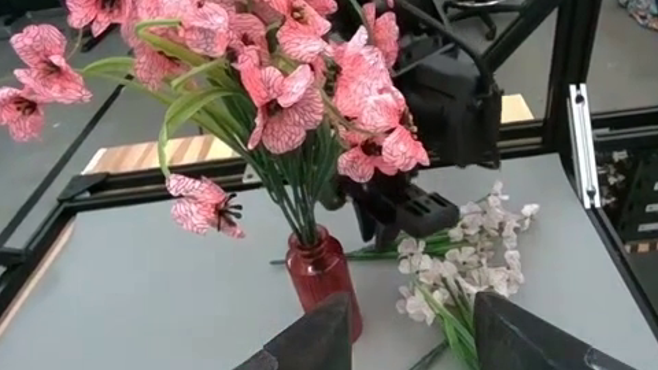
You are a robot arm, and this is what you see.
With y pointing up, when moving the mouse from the pink flower at 15,104 to the red vase, is the vertical offset positive or negative? negative
A person faces the camera. To push the red vase toward the pink flower at 15,104, which way should they slide it, their right or left? right
Scanning the picture right to left like Arabic text, which would you reach first, the red vase or the pink flower at 15,104? the red vase
For the red vase and the pink flower at 15,104 to be equally far from the camera by moving only the pink flower at 15,104, should the pink flower at 15,104 go toward the camera or away from the camera? away from the camera
